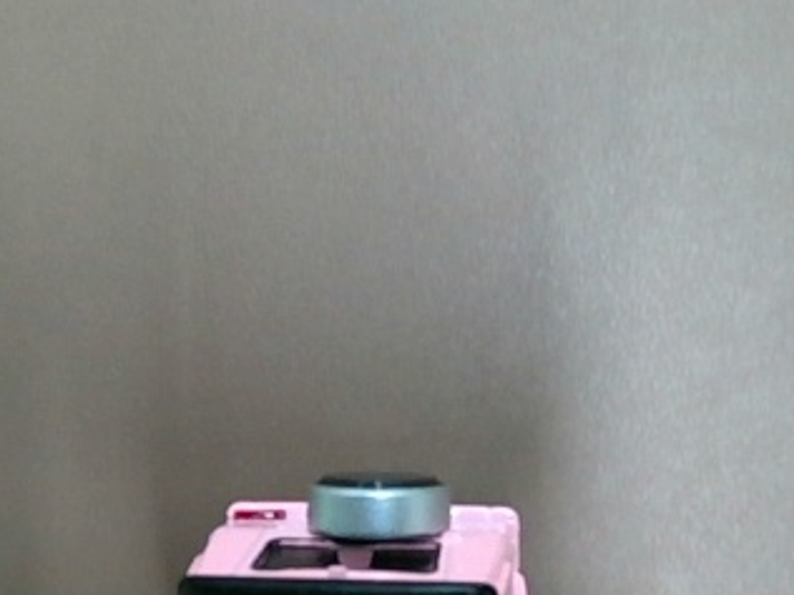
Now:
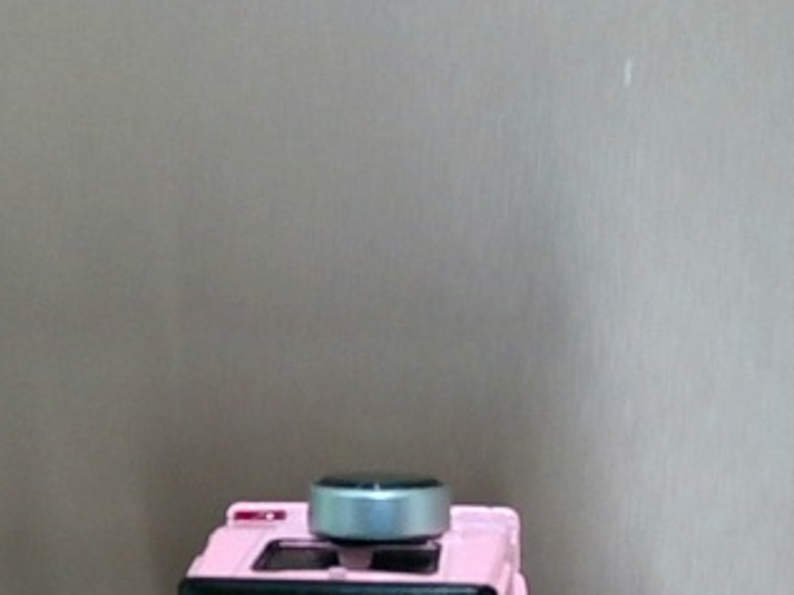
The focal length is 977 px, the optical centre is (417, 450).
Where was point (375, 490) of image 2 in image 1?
moved
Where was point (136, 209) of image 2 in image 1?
out of view
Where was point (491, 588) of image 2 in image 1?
moved
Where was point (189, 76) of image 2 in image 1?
out of view
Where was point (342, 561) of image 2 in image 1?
moved
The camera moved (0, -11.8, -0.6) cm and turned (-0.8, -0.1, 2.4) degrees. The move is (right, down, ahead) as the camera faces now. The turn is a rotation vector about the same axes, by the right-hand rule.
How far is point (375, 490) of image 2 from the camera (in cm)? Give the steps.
Same point in image 1: it moved, so can't triangulate
Estimated depth: about 13.5 cm
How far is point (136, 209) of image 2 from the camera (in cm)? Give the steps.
Same point in image 1: out of view, so can't triangulate
Estimated depth: about 17.4 cm
